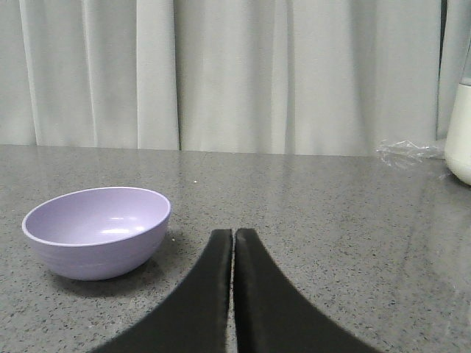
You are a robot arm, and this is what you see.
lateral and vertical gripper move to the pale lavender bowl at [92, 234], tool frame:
left: 15.0 cm; down: 14.0 cm
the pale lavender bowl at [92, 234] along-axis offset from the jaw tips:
24.1 cm
